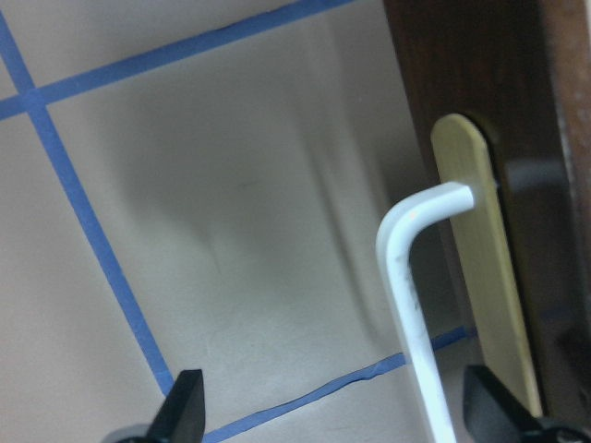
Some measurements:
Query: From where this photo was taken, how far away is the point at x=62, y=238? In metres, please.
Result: 0.252 m
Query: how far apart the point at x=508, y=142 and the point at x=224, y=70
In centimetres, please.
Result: 17.7 cm
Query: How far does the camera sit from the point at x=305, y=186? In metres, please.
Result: 0.272 m
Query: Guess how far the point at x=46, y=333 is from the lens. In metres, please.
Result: 0.260 m
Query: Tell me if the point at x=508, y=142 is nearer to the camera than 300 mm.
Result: Yes
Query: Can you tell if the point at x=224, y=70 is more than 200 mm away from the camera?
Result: Yes
